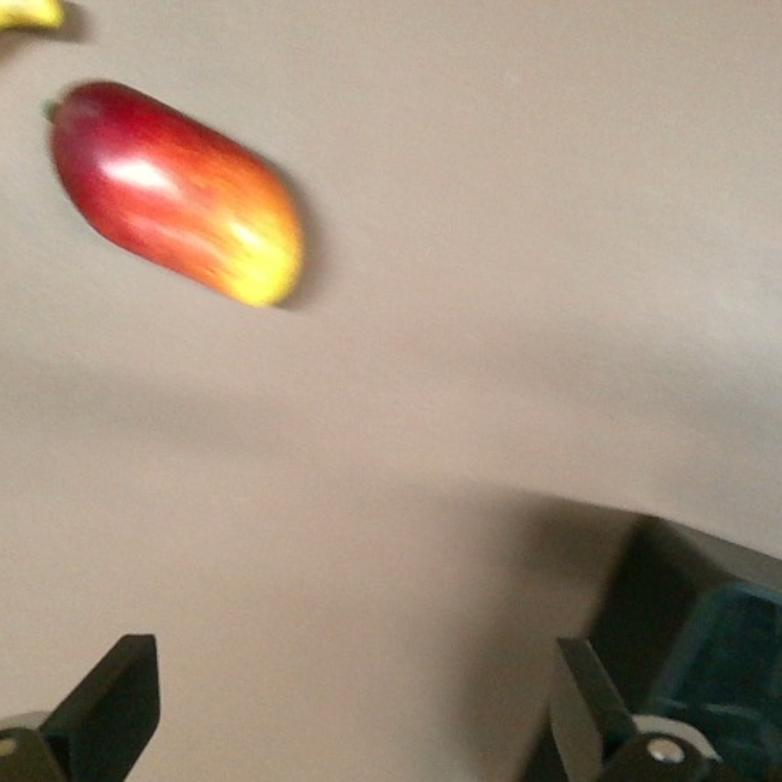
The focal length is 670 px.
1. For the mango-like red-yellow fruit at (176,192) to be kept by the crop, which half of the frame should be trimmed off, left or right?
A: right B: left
A
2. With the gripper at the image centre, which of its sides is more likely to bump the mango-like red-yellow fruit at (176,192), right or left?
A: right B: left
B
